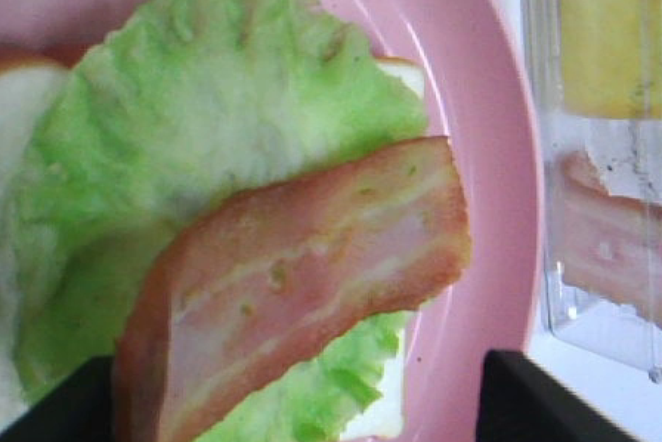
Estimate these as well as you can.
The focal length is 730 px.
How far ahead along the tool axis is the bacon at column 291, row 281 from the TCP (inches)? It's 1.8 inches.
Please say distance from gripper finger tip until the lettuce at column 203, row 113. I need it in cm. 6.5 centimeters, roughly.
